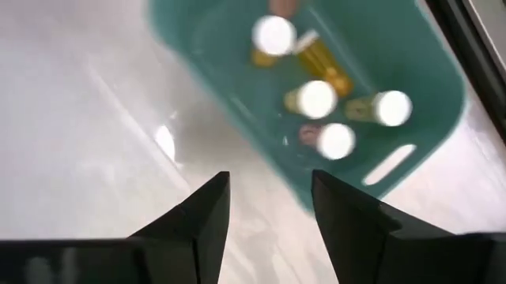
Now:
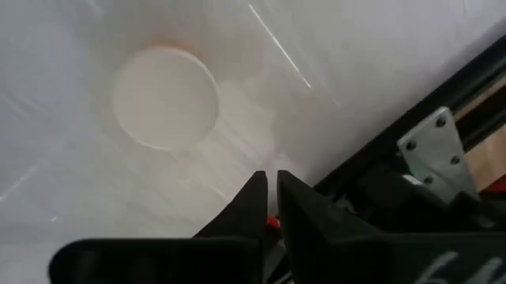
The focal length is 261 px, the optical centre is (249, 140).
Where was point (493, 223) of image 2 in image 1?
on the gripper
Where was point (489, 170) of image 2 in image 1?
out of view
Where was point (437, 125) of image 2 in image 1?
out of view
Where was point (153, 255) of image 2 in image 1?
on the gripper
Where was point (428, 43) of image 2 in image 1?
out of view
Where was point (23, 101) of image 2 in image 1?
out of view
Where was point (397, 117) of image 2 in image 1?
out of view
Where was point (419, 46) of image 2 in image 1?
out of view
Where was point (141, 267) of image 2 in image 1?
on the gripper
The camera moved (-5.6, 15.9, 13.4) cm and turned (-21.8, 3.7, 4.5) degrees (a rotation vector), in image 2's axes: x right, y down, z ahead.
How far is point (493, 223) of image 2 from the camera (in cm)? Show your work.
In image 1: it moves with the camera, so can't triangulate
Depth by eye ≈ 13.4 cm
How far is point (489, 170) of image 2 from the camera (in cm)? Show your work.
In image 1: out of view, so can't triangulate
Depth by eye ≈ 27.9 cm
